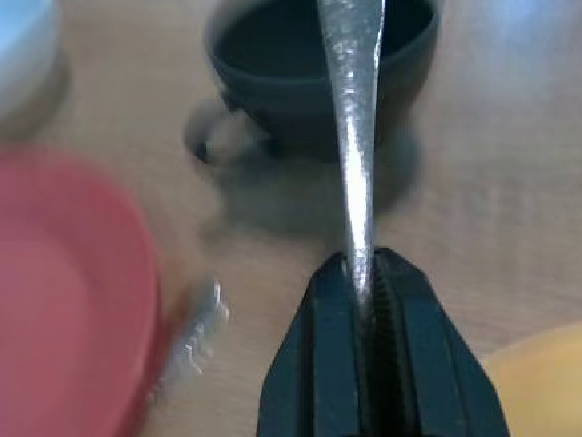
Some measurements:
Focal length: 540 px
Is the spot at pixel (212, 179) or is the spot at pixel (425, 431) the farther one from the camera? Answer: the spot at pixel (212, 179)
Let me know the depth of the spot at pixel (502, 196). (in centimetres) Answer: 22.1 centimetres
From the camera's viewpoint, is the spot at pixel (397, 365) closer in than the spot at pixel (550, 77)? Reply YES or NO. Answer: YES
Looking at this photo, what's the depth of the spot at pixel (39, 207) (centimetres)? Answer: 24.9 centimetres
